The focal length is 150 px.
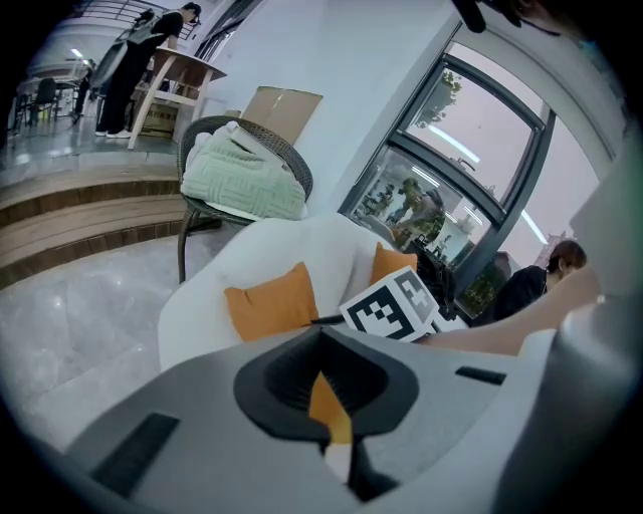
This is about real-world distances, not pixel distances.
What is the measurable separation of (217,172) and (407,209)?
109.8cm

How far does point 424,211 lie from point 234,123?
1.19m

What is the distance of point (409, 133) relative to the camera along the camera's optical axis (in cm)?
72.6

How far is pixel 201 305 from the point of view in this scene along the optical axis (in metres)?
0.21

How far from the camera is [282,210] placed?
425 millimetres

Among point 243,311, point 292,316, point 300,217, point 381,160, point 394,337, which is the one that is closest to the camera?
point 394,337

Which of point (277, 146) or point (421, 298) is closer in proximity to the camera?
point (421, 298)

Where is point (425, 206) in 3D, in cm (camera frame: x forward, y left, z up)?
(89.5, -72.5, 32.9)

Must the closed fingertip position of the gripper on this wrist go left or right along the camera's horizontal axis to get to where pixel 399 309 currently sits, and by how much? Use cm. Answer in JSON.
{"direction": "right", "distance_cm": 6.5}

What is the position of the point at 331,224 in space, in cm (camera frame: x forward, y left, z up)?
(49.7, -3.7, 9.9)

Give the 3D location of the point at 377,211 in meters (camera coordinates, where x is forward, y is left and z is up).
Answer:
(1.072, -0.428, 0.320)

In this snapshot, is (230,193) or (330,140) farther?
(330,140)

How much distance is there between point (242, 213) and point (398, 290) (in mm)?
405

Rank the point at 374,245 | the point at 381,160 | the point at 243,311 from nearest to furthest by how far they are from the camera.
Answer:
1. the point at 243,311
2. the point at 374,245
3. the point at 381,160

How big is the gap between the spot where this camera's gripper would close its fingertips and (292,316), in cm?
15.7

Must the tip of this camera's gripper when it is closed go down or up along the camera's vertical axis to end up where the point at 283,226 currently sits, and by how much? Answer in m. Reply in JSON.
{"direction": "up", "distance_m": 0.128}

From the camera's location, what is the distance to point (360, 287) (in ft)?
1.79

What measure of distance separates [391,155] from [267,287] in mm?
1155

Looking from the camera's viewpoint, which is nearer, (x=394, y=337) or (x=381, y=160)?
(x=394, y=337)

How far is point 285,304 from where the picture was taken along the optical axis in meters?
0.25

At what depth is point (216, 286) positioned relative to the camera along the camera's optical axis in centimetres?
24.4

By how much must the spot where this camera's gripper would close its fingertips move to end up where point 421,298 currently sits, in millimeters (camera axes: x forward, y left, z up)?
(27, -97, 7)

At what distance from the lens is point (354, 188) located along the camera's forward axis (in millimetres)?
919

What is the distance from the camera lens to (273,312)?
0.24 m

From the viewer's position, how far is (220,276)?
0.26 meters

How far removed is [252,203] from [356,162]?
0.59 metres

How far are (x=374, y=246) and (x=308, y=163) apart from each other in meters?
0.56
